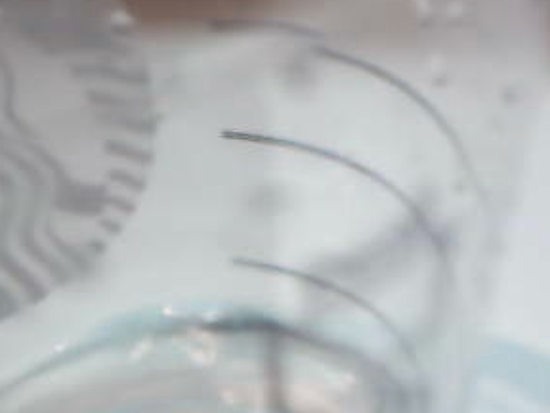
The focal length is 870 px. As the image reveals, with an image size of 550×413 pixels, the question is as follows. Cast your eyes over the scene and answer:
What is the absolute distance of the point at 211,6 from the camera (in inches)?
13.39

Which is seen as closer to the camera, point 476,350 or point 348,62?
point 476,350

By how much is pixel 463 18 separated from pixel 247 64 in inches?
3.12

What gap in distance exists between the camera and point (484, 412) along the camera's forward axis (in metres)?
0.17

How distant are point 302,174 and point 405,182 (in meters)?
0.03

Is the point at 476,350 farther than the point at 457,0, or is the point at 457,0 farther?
the point at 457,0

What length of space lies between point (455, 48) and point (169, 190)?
0.11 meters

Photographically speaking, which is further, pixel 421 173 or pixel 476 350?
pixel 421 173

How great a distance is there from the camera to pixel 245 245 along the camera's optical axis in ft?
0.77

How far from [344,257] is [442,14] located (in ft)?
0.44

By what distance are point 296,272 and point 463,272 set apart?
4.2cm

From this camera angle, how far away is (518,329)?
0.18 meters

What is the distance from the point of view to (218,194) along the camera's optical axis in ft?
0.84

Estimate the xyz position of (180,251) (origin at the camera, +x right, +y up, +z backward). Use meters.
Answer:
(-0.026, -0.012, -0.236)

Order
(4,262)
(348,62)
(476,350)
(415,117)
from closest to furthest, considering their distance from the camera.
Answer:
(476,350) < (4,262) < (415,117) < (348,62)

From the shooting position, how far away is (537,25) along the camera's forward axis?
31.1cm

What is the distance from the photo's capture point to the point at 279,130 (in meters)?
0.28

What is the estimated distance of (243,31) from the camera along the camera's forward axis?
32.6cm

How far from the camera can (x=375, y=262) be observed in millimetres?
223

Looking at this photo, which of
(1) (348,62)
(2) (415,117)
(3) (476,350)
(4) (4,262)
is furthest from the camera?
(1) (348,62)

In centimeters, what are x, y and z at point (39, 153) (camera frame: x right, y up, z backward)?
(-7.6, 1.7, -27.8)

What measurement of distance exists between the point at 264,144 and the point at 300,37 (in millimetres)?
65

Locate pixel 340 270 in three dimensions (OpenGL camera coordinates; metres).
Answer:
(0.017, -0.016, -0.222)
